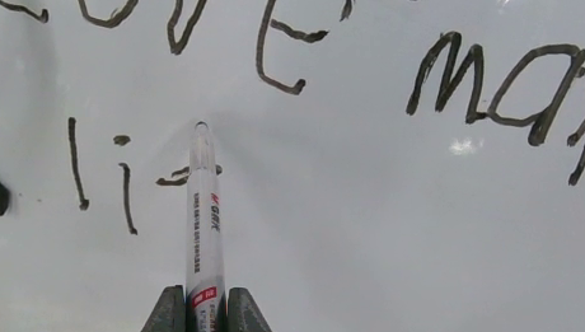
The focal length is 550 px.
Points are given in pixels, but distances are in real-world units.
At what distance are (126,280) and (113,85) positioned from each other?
0.345ft

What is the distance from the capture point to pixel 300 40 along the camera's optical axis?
7.31 inches

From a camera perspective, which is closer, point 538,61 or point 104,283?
point 538,61

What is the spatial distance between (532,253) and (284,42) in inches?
5.29

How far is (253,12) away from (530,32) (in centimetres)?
8.6

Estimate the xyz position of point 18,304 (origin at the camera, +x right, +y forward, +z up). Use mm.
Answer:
(-145, 270, -73)

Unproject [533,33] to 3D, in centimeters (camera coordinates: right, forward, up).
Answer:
(7.3, 18.2, 4.0)

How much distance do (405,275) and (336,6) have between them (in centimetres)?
12.2

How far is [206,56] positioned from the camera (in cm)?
19.0

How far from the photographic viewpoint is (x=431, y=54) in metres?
0.19

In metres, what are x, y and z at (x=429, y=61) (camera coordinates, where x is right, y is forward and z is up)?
(0.043, 0.189, 0.033)

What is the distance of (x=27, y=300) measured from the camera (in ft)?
0.88

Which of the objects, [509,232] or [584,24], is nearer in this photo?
[584,24]

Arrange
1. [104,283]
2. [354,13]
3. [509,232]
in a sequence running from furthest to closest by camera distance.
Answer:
[104,283], [509,232], [354,13]

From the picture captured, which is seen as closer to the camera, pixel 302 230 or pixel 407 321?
pixel 302 230

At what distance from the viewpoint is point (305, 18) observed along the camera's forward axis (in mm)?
182

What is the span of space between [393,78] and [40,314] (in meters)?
0.22

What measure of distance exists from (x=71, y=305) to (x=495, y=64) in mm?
223

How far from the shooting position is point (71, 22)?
184 millimetres

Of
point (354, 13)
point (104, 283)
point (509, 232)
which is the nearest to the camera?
point (354, 13)

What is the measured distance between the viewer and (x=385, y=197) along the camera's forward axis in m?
0.22

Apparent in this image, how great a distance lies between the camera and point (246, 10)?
0.593 ft

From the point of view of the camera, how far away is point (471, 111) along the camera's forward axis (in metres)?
0.20
